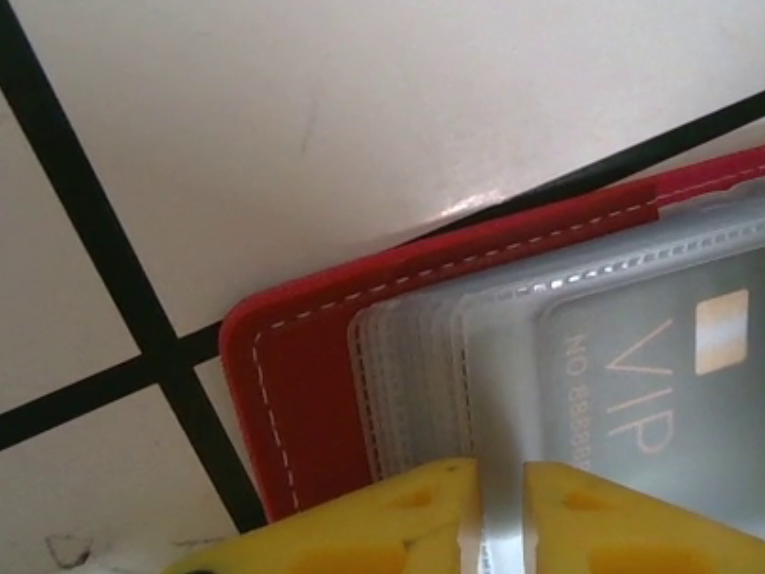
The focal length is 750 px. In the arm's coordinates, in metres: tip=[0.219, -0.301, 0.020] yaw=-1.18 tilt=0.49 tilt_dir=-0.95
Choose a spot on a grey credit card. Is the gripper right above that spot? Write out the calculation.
Grey credit card: at (677, 374)
Spot straight below the gripper: (496, 492)
Gap right in the image: about 0.025 m
Gap up in the image: about 0.011 m
Image right, in the arm's axes = (cos(yaw), sin(yaw)) = (cos(-1.18), sin(-1.18)) = (0.381, -0.925)
Image up, in the arm's axes = (-sin(yaw), cos(yaw)) = (0.925, 0.381)
Move = gap right * image right + gap up * image up = 0.025 * (0.381, -0.925) + 0.011 * (0.925, 0.381) = (0.020, -0.019) m
New position = tip + move = (0.219, -0.301) + (0.020, -0.019) = (0.239, -0.320) m
Length of the move = sqrt(0.020^2 + (-0.019)^2) = 0.028 m
Lined up (within 0.02 m)? 0.028 >= 0.02, so no
